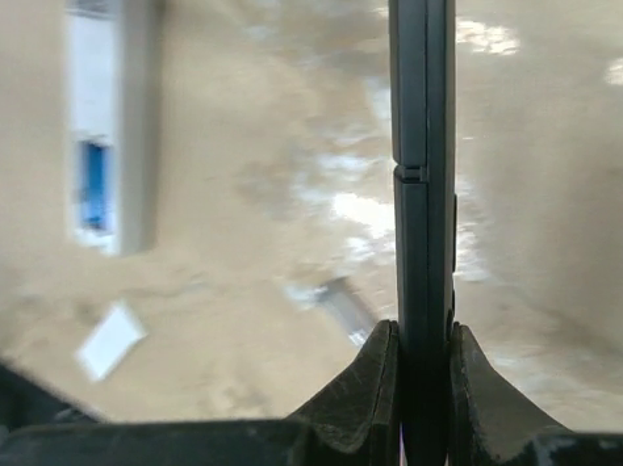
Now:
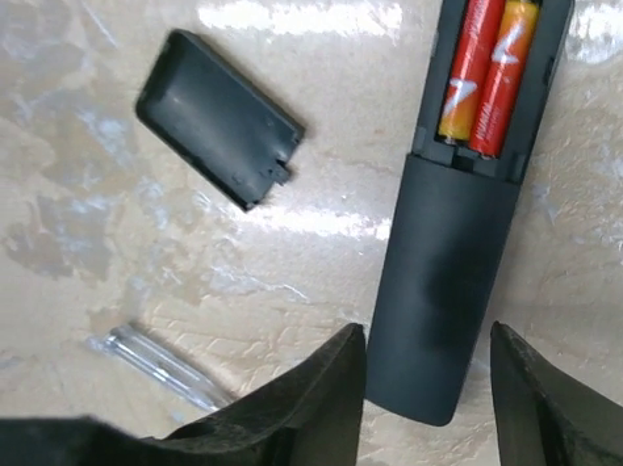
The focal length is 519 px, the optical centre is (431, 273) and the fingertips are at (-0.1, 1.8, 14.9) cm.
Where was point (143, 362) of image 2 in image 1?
[343, 322]
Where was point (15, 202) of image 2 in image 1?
[262, 143]
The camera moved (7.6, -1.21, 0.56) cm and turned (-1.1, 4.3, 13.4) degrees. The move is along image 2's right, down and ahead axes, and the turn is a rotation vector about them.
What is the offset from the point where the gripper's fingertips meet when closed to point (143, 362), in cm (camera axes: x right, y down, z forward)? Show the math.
Same point in image 1: (343, 322)
Lens distortion: small
Corrected for the turn = (343, 322) rotated by (1.1, -4.3, -13.4) degrees = (316, 337)
Parallax in x = 316 − 143 = 173 px
Pixels from centre = 316 − 431 = -115 px
Depth = (focal length × move right − pixels from centre × move ahead) / parallax = (519 × 7.6 − (-115) × 0.56) / 173 = (3944.4 − (-64.4)) / 173 = 4008.8 / 173 = 23.2 cm
Right of the camera = (x − centre x) × depth / focal length = (143 − 431) × 23.2 / 519 = -12.9 cm
Down from the camera = (y − centre y) × depth / focal length = (362 − 273) × 23.2 / 519 = 4.0 cm
Offset = (right, down, depth) − fingertips = (-12.9, 4.0, 23.2) − (-0.1, 1.8, 14.9) = (-12.8, 2.2, 8.3) cm
Between the fingers? no
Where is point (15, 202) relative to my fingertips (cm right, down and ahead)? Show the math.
Same point in image 1: (262, 143)
Lens distortion: small
Corrected for the turn = (262, 143) rotated by (1.1, -4.3, -13.4) degrees = (189, 177)
Parallax in x = 189 − 15 = 174 px
Pixels from centre = 189 − 431 = -242 px
Depth = (focal length × move right − pixels from centre × move ahead) / parallax = (519 × 7.6 − (-242) × 0.56) / 174 = (3944.4 − (-135.52)) / 174 = 4079.92 / 174 = 23.4 cm
Right of the camera ≈ -19.1 cm
Down from the camera ≈ -3.2 cm
Offset = (right, down, depth) − fingertips = (-19.1, -3.2, 23.4) − (-0.1, 1.8, 14.9) = (-19.0, -5.0, 8.5) cm
Between the fingers? no
